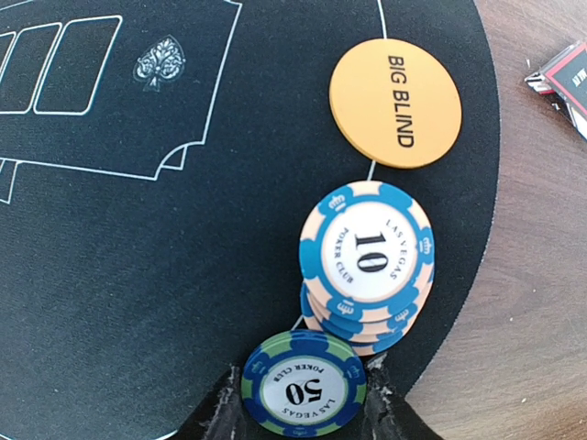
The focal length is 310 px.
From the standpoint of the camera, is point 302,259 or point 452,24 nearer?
point 302,259

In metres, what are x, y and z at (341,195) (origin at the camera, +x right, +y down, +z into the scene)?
(0.012, -0.006, 0.085)

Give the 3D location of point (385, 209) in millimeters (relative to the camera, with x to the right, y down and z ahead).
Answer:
(25, -2, 85)

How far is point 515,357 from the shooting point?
0.10 m

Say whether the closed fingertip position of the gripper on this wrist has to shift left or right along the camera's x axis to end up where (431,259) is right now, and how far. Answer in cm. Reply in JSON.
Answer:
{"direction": "right", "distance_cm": 3.7}

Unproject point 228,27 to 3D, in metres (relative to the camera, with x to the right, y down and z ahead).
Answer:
(-0.025, -0.070, 0.098)

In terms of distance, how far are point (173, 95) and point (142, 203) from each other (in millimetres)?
38

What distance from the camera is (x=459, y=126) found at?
98mm

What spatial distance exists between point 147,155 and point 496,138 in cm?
12.9

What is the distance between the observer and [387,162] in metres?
0.10

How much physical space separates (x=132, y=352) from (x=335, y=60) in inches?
4.92

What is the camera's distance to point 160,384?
92 millimetres

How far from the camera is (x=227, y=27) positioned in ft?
0.32

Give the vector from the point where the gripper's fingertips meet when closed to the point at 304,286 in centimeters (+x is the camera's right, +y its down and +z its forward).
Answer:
(0.0, -3.4, 0.1)

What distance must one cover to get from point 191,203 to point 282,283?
3.8 cm

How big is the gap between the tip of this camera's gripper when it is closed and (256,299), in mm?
33

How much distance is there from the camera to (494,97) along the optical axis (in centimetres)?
10.3

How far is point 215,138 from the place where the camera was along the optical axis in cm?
9.6

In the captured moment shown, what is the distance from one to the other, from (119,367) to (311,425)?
0.07 m

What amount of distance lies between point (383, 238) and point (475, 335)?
0.06 meters

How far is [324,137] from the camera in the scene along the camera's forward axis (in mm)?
98

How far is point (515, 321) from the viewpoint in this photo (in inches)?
4.05

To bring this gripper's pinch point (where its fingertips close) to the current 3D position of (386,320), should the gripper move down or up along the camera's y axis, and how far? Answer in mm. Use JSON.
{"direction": "up", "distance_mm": 24}
